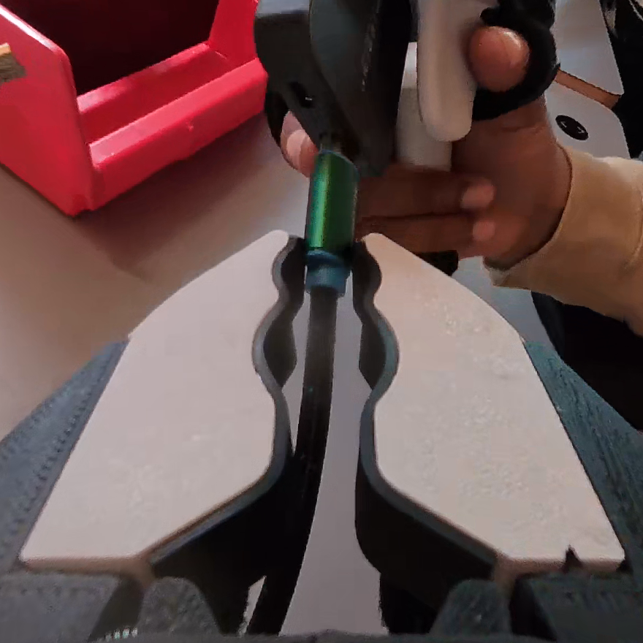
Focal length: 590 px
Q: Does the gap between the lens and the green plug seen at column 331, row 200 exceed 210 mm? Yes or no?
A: no
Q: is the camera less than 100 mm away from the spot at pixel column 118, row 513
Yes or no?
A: yes
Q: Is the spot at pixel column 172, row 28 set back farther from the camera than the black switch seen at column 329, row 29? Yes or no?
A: yes
